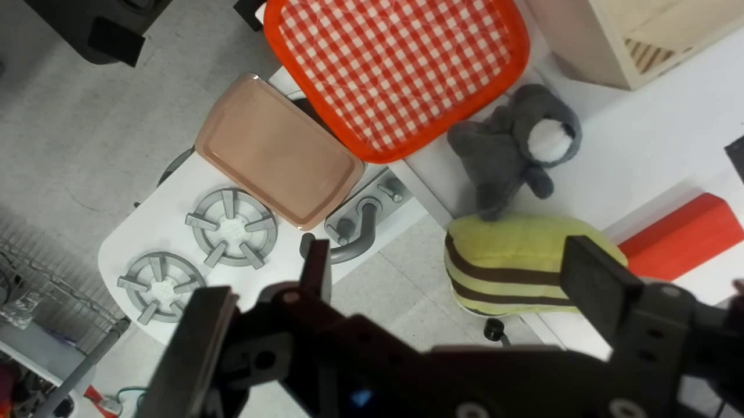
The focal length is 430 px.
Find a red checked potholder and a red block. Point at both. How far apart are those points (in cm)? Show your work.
Red checked potholder: pixel (395, 69), depth ~ 21.3 cm
Red block: pixel (685, 237), depth ~ 23.6 cm
Difference across the image ~ 18.3 cm
Depth difference = 23.6 - 21.3 = 2.3 cm
Total distance = sqrt(difference across the image**2 + depth difference**2) = sqrt(18.3**2 + 2.3**2) = 18.4 cm
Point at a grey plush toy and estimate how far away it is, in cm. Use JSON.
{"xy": [493, 156], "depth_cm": 20.4}
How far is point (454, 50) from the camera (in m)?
0.210
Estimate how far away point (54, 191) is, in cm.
114.4
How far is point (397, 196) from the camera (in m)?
0.620
